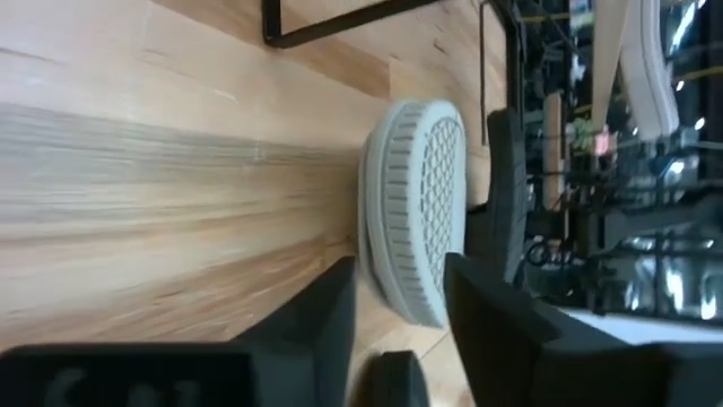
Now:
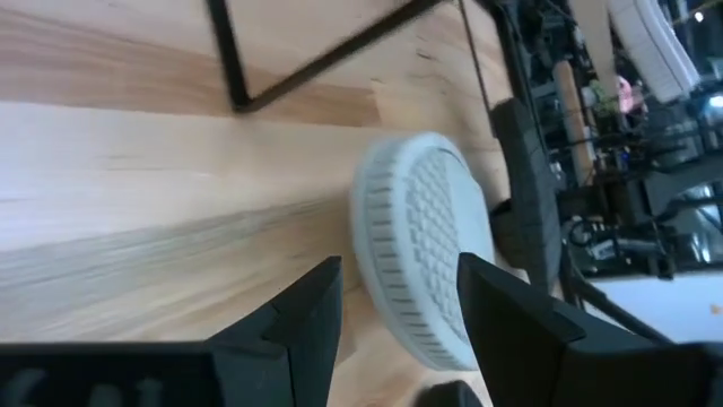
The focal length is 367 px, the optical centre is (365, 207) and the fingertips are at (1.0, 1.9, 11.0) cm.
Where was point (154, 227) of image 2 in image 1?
[174, 129]
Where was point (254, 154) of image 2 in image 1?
[274, 90]
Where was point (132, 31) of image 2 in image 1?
out of view
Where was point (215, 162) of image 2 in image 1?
[238, 85]
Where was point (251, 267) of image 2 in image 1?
[254, 194]
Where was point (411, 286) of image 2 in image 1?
[414, 246]
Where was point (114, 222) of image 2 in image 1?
[137, 112]
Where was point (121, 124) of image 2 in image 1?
[162, 21]
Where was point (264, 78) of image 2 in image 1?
[295, 20]
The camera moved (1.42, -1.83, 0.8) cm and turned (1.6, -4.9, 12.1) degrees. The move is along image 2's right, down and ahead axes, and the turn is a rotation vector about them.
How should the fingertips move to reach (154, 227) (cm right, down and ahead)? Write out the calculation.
Same point in image 1: (174, 129)
Lens distortion: small
With the camera's turn undone = (174, 129) rotated by (-1.6, 4.9, -12.1) degrees = (202, 179)
Disparity in x = 202 − 154 = 48 px
Pixels from centre = 202 − 365 = -163 px
Depth = (focal length × move right − pixels from centre × move ahead) ÷ disparity = (367 × 1.42 − (-163) × 0.8) ÷ 48 = (521.14 − (-130.4)) ÷ 48 = 651.54 ÷ 48 = 13.6 cm
Right of the camera = (x − centre x) × depth ÷ focal length = (154 − 365) × 13.6 ÷ 367 = -7.8 cm
Down from the camera = (y − centre y) × depth ÷ focal length = (227 − 207) × 13.6 ÷ 367 = 0.7 cm
From the fingertips = (right, down, depth) − fingertips = (-7.8, 0.7, 13.6) − (1.0, 1.9, 11.0) = (-8.8, -1.2, 2.6) cm
Would the fingertips close on that exact spot? no
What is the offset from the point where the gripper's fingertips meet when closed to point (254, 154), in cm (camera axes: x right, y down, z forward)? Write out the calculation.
Same point in image 1: (274, 90)
Lens distortion: small
With the camera's turn undone = (274, 90) rotated by (-1.6, 4.9, -12.1) degrees = (286, 121)
Disparity in y = 121 − 154 = -33 px
Pixels from centre = 121 − 207 = -86 px
Depth = (focal length × move down − pixels from centre × move ahead) ÷ disparity = (367 × (-1.83) − (-86) × 0.8) ÷ (-33) = (-671.61 − (-68.8)) ÷ (-33) = -602.81 ÷ (-33) = 18.3 cm
Right of the camera = (x − centre x) × depth ÷ focal length = (254 − 365) × 18.3 ÷ 367 = -5.5 cm
Down from the camera = (y − centre y) × depth ÷ focal length = (154 − 207) × 18.3 ÷ 367 = -2.6 cm
From the fingertips = (right, down, depth) − fingertips = (-5.5, -2.6, 18.3) − (1.0, 1.9, 11.0) = (-6.5, -4.5, 7.3) cm
Would the fingertips close on that exact spot? no
